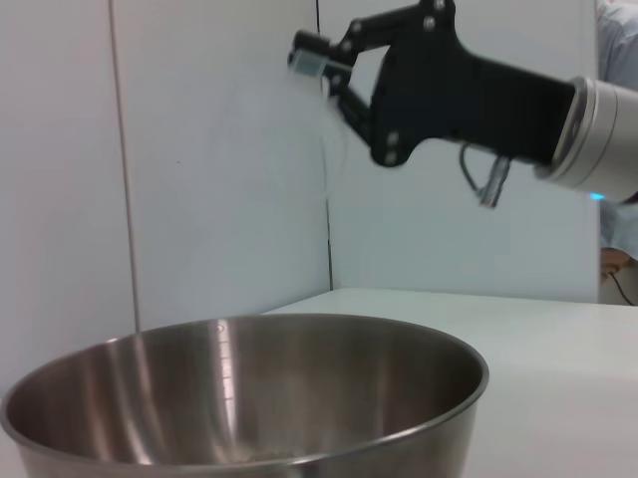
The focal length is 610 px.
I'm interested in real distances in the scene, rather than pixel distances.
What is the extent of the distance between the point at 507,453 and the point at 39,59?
52.2cm

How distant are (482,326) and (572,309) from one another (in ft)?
0.439

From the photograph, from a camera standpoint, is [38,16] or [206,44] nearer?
[38,16]

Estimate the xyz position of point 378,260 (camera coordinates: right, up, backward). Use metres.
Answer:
(0.103, -0.029, -0.943)

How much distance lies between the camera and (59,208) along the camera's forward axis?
59.1cm

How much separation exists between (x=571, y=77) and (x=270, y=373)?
609mm

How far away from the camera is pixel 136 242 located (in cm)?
66.6

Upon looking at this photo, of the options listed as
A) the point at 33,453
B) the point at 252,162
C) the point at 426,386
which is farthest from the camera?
the point at 252,162

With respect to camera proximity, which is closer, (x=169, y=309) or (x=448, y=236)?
(x=169, y=309)

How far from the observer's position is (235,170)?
79.9 cm

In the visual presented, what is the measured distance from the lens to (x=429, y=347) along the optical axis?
32.8 centimetres

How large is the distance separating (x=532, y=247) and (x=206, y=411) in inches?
23.23

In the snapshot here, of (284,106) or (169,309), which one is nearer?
(169,309)

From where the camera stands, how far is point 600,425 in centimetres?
42.5

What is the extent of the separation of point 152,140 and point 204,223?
123 millimetres

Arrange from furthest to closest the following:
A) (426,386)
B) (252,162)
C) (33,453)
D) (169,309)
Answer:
(252,162)
(169,309)
(426,386)
(33,453)

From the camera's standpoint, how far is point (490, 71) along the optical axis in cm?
33.1

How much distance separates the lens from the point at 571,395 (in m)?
0.480

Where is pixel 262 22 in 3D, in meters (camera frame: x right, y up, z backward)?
(-0.069, 0.305, -0.847)

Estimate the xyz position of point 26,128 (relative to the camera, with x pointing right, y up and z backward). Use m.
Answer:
(-0.263, 0.104, -0.564)

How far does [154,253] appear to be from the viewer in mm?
686

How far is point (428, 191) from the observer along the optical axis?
88.9 cm

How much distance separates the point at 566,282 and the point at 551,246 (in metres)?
0.050
